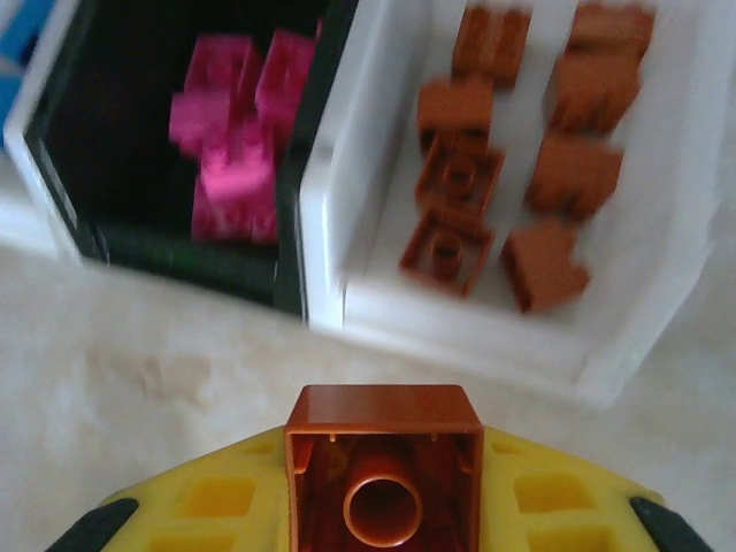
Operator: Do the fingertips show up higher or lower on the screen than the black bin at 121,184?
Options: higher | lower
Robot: lower
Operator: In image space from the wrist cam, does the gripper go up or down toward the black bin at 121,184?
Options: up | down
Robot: up
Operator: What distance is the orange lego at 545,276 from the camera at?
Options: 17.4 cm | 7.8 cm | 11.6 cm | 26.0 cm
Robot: 17.4 cm
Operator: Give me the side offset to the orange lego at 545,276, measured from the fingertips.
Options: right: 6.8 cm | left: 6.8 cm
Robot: right: 6.8 cm
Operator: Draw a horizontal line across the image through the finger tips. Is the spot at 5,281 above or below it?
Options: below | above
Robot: above
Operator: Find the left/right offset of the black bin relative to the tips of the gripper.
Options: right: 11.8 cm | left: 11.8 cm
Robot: left: 11.8 cm
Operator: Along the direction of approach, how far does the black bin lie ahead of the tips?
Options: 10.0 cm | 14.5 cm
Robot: 14.5 cm
